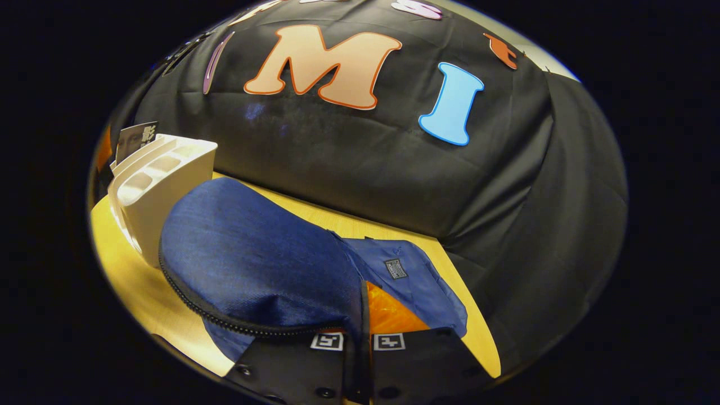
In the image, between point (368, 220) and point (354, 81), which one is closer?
point (354, 81)

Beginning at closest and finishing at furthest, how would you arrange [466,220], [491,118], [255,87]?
[255,87] < [491,118] < [466,220]

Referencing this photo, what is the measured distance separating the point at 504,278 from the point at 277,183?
1037mm

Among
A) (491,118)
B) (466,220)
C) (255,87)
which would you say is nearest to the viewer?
(255,87)

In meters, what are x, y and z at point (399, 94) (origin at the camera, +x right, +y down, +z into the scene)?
(0.101, -0.339, 0.383)

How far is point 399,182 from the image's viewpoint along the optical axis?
498mm

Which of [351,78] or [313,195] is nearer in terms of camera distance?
[351,78]

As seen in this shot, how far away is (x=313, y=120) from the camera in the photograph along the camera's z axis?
0.406 m

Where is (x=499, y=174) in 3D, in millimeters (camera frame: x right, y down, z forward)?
(486, -132, 488)

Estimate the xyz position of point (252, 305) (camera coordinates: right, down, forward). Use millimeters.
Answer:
(-63, 64, 76)

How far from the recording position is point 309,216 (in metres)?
0.463

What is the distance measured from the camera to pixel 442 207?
0.541 metres

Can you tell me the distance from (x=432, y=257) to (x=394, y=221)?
17.4 cm

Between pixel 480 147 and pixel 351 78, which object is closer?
pixel 351 78

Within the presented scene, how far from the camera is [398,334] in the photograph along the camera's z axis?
72mm

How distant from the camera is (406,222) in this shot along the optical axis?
1.852 feet

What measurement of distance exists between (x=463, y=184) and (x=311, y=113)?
19.82 inches

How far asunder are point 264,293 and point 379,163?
0.444 metres

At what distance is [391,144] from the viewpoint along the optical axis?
1.470 ft

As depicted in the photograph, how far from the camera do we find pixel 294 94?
0.362 meters

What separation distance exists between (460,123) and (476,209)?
1.098 ft

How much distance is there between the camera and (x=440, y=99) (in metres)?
0.385

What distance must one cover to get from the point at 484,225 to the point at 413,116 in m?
0.519
